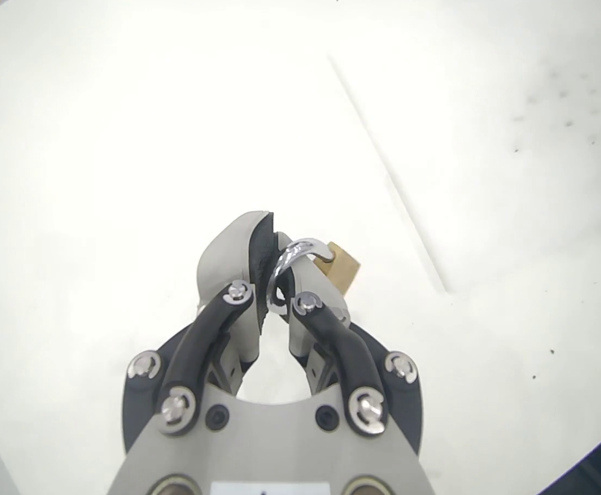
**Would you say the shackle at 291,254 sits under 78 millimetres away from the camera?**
no

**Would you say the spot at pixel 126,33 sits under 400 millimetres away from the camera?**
yes

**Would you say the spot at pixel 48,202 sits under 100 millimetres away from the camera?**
no

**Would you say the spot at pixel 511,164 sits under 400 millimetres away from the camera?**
yes

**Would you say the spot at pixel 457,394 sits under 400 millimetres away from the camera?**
yes

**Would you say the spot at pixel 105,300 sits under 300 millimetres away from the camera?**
yes

